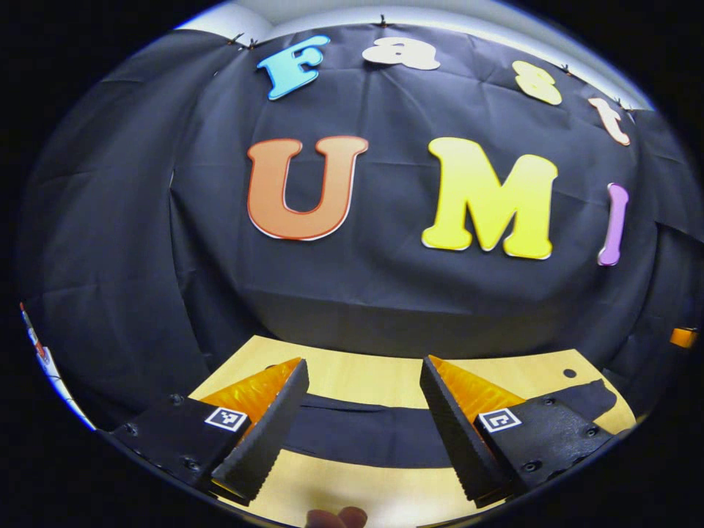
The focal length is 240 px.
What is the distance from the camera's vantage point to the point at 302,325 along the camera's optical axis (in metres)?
0.60

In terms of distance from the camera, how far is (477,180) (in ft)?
1.41

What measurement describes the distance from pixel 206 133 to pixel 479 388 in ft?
2.69

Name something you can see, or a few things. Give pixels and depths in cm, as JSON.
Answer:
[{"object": "light wooden table", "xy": [358, 378], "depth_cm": 51.6}]

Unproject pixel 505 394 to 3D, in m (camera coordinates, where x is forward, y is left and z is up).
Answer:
(0.076, -0.071, -0.071)

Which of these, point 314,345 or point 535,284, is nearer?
point 535,284

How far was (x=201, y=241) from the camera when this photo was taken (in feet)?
1.87

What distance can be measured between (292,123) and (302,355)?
70.4 centimetres

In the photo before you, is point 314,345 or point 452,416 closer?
point 452,416

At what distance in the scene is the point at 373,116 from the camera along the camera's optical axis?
1.477 ft

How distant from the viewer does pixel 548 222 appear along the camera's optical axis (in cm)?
41.9

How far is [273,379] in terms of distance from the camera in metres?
0.11

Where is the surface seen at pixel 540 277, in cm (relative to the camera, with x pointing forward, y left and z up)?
(45.5, -47.6, -3.6)

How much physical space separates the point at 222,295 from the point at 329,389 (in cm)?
43.1

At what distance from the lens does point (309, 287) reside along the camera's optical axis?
0.55 metres

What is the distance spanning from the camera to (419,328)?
53.7cm

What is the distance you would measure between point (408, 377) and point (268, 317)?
41.6cm
